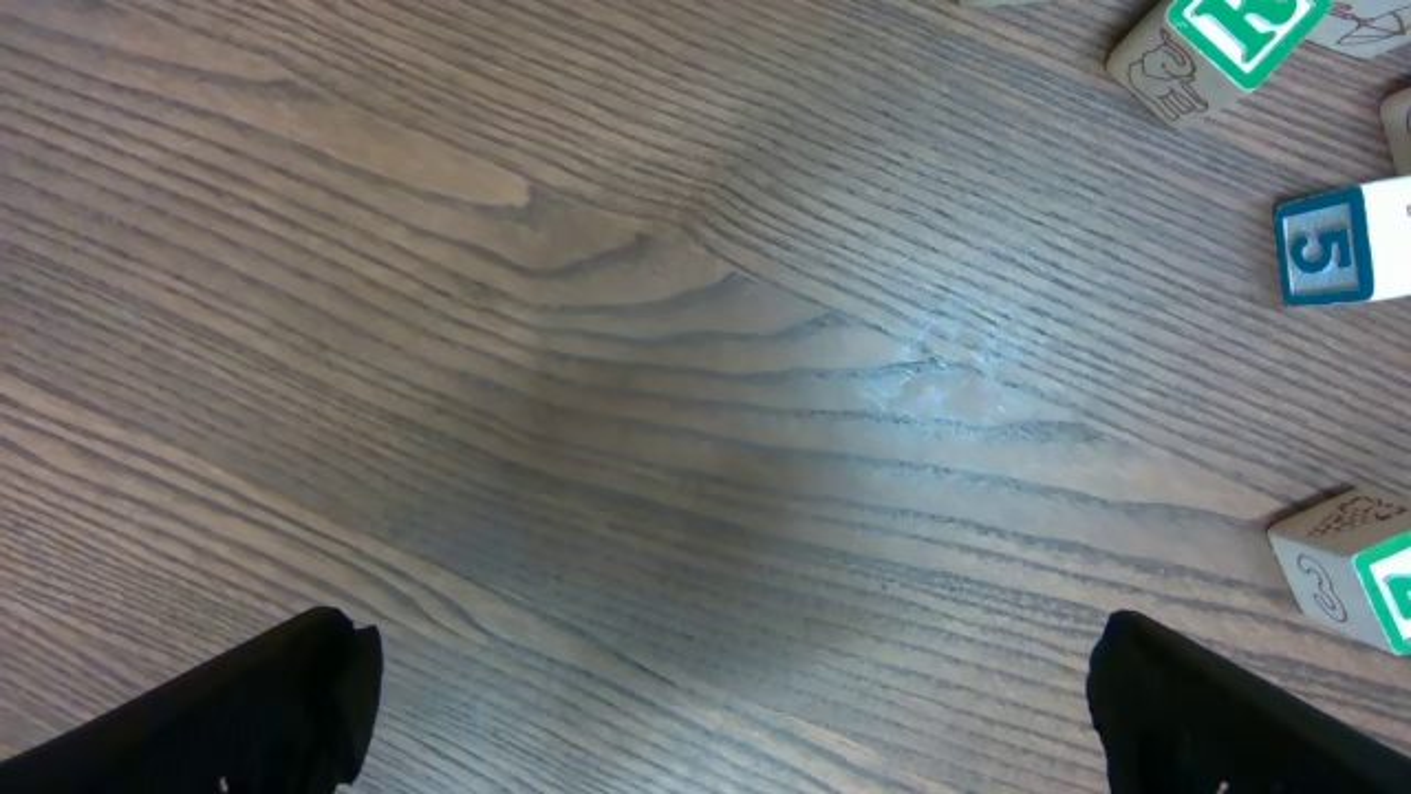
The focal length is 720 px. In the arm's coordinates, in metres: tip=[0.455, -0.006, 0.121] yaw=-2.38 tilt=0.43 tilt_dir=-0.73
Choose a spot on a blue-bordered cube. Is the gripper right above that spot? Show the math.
Blue-bordered cube: pixel (1339, 230)
Where the gripper would land: (718, 498)
Gap right in the image ≈ 0.162 m
Gap up in the image ≈ 0.078 m
Image right, in the arm's axes = (cos(yaw), sin(yaw)) = (cos(-2.38), sin(-2.38)) = (-0.724, -0.690)
Image up, in the arm's axes = (-sin(yaw), cos(yaw)) = (0.690, -0.724)
Move = gap right × image right + gap up × image up = 0.162 × (-0.724, -0.690) + 0.078 × (0.690, -0.724) = (-0.063, -0.168) m
New position = tip + move = (0.455, -0.006) + (-0.063, -0.168) = (0.392, -0.174) m
Distance to move = √((-0.063)² + (-0.168)²) = 0.179 m
Lined up (within 0.02 m)? 0.179 ≥ 0.02, so no
